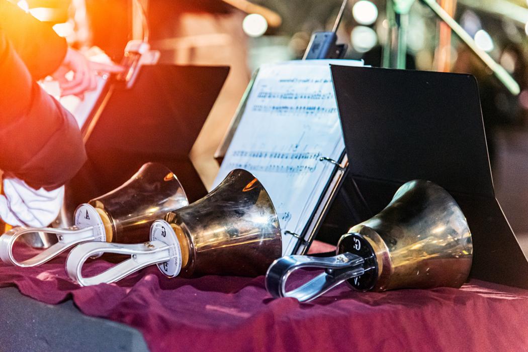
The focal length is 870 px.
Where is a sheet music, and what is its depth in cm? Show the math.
Location: (288, 139)
Edge pixels: (282, 251), (296, 62)
Size in pixels = sqrt((296 - 282)^2 + (251 - 62)^2) = 190 px
Real size: about 24.0 cm
Depth = focal length * real size / size in pixels = 870 * 24.0 / 190 = 109.9 cm
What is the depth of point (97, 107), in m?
1.361
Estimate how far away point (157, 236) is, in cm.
87.2
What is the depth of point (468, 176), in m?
0.892
